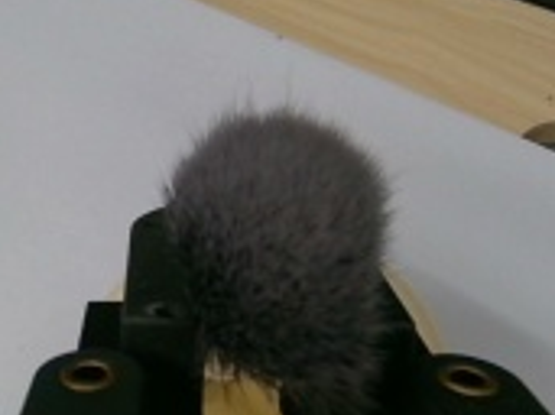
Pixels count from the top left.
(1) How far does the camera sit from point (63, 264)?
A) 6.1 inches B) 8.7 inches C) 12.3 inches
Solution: C
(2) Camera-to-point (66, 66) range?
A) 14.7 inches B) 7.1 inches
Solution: A
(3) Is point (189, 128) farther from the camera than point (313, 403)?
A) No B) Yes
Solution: B
